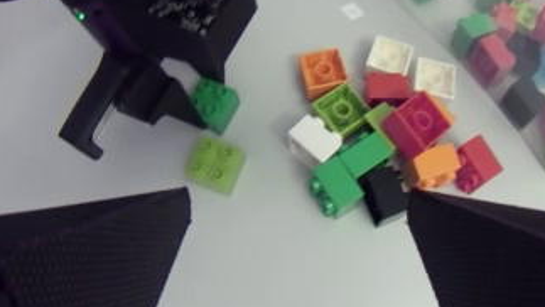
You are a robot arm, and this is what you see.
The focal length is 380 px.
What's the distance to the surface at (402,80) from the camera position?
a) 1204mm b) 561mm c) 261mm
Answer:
c
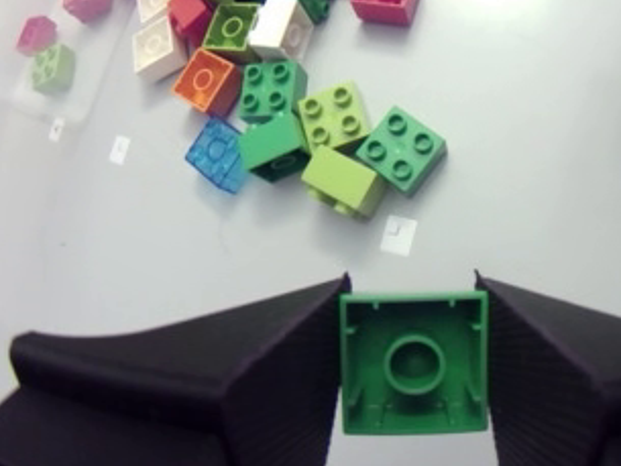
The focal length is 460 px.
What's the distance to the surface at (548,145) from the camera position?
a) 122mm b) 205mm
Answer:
b
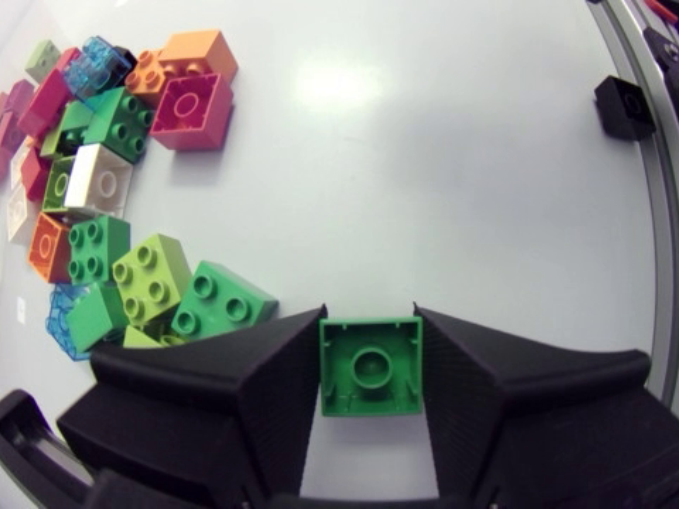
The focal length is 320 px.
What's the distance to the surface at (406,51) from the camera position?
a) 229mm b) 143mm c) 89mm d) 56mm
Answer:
b
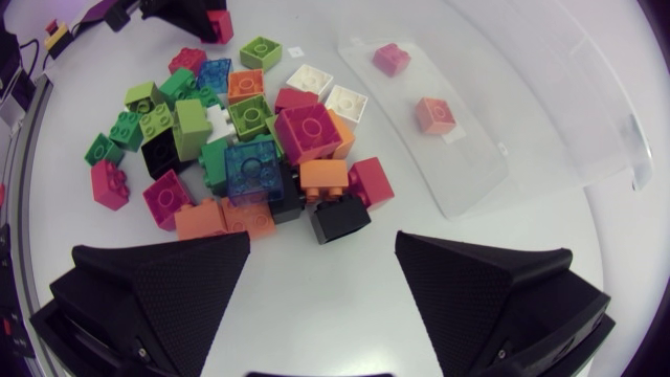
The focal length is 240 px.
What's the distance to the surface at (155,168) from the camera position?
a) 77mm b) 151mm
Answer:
b
